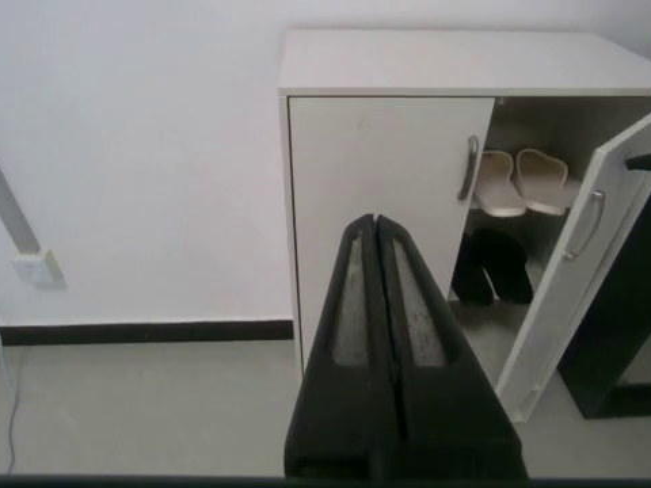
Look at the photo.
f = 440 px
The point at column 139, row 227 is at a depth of 99.4 centimeters.
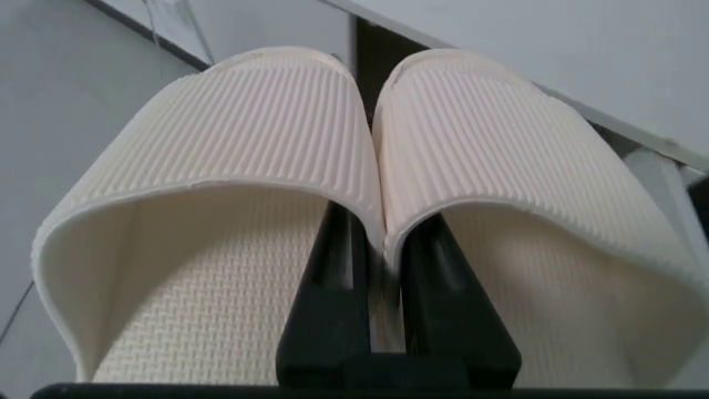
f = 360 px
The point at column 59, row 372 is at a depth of 100.9 centimeters.
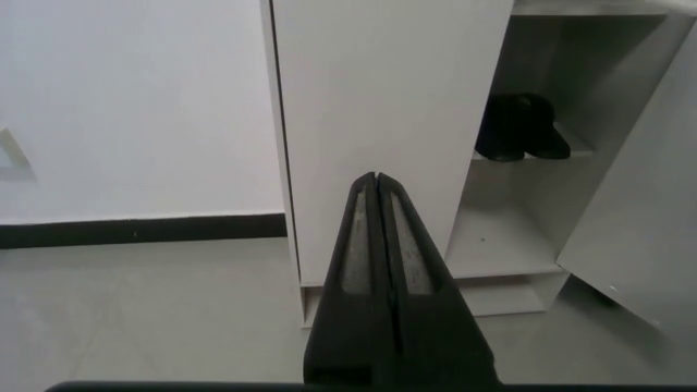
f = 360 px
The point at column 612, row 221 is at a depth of 56.9 centimeters.
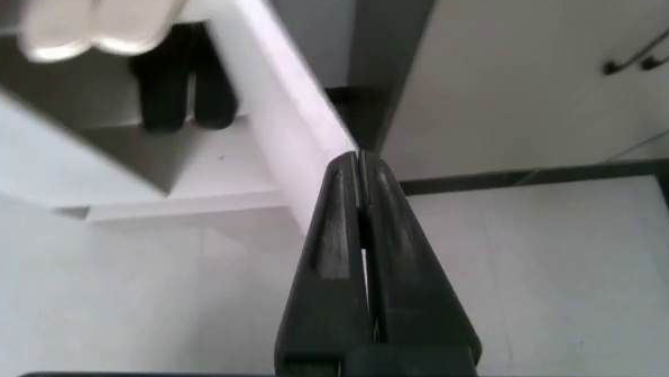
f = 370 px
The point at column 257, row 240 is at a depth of 94.3 centimeters.
